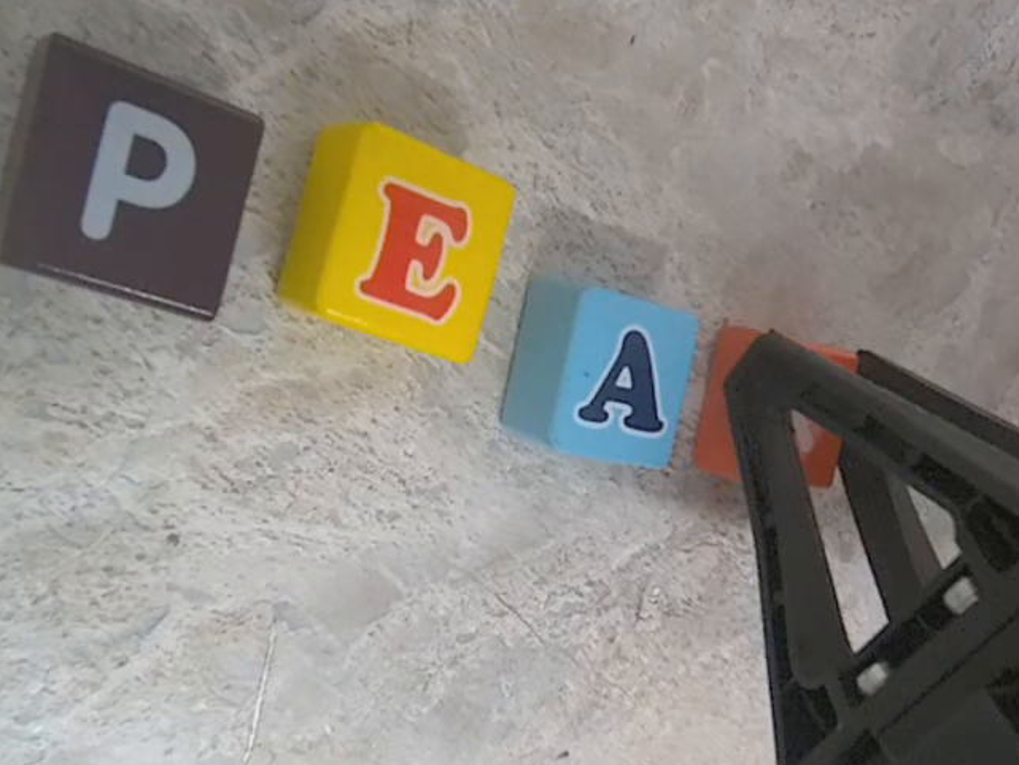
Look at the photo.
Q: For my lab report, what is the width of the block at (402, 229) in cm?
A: 3.1 centimeters.
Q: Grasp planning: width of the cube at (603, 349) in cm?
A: 3.3 centimeters.
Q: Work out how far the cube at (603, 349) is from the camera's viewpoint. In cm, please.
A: 19.2 centimeters.
